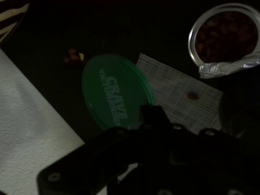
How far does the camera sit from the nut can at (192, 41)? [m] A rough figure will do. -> 0.27 metres
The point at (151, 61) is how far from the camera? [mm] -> 366 millimetres
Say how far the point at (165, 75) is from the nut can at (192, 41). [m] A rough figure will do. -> 0.10 metres
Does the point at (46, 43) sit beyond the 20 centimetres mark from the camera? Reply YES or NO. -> YES
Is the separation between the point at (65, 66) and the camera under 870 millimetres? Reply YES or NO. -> YES
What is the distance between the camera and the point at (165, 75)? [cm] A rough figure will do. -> 37 centimetres
